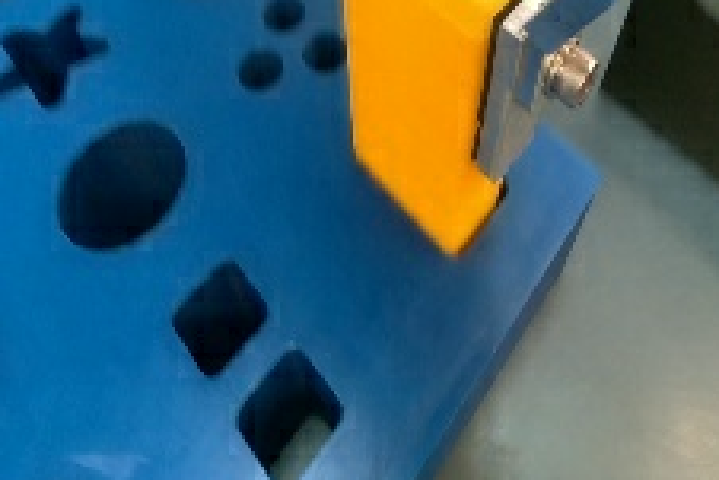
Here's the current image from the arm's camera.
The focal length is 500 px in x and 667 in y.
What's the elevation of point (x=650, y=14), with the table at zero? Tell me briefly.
Its height is 4.3 cm.

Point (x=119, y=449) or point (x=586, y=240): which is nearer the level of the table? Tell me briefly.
Point (x=586, y=240) is lower.

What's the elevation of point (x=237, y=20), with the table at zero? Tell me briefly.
Its height is 4.9 cm.

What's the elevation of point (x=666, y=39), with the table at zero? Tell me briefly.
Its height is 3.9 cm.

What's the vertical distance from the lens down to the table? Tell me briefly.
The camera is at 18.5 cm.

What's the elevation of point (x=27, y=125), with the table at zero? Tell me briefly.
Its height is 4.8 cm.

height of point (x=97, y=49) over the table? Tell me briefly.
It's 4.5 cm up.

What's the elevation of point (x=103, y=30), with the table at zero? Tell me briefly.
Its height is 4.9 cm.

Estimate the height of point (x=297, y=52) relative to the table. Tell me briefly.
It's 4.8 cm up.

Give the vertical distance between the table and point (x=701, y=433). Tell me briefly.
Its height is 0.0 cm.

